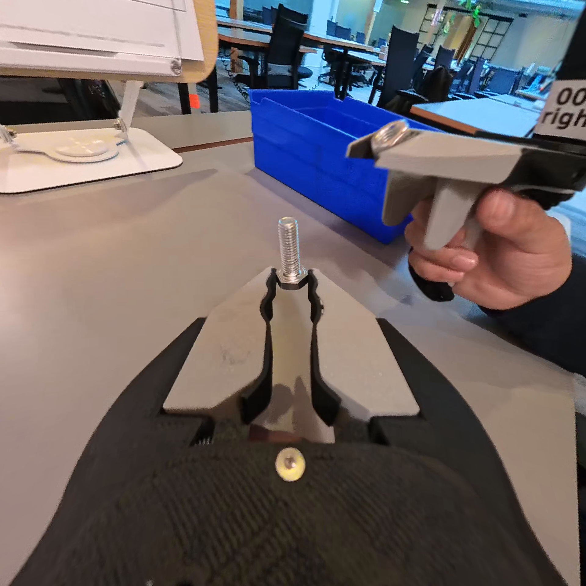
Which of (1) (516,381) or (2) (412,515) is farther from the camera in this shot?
(1) (516,381)

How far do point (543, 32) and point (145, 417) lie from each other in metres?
8.582

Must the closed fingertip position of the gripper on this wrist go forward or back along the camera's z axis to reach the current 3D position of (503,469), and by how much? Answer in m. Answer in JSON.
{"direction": "back", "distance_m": 0.100}

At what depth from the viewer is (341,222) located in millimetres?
351

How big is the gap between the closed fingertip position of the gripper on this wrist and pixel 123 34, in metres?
0.313

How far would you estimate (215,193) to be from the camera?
34.5cm

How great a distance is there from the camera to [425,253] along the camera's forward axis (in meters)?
0.190

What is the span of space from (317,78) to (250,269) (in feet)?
20.425

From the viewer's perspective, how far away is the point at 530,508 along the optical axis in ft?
0.511

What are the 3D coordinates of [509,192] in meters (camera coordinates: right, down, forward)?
(0.117, -0.054, 0.132)

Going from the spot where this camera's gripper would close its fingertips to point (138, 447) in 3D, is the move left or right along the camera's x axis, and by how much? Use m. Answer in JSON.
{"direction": "left", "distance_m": 0.035}

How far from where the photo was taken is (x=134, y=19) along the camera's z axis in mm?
249

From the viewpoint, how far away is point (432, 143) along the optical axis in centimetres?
11.0

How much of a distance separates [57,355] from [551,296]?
386mm

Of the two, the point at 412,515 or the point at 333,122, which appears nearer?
the point at 412,515

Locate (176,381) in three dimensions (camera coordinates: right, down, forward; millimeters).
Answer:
(-33, 25, 71)

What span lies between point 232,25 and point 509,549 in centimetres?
482.0

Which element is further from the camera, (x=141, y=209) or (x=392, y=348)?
(x=141, y=209)

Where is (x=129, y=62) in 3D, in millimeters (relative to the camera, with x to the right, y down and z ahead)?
(-166, -234, 249)

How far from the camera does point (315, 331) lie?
91mm

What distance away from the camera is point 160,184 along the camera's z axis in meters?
0.336

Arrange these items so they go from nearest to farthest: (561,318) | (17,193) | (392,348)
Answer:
(392,348) < (561,318) < (17,193)

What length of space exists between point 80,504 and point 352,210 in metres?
0.348

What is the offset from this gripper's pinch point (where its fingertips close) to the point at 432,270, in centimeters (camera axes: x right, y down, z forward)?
(11.0, -0.3, 4.1)

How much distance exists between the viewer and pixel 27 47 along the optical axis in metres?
0.210

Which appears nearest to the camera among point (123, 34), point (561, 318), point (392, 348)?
point (392, 348)

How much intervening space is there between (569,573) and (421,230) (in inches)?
8.67
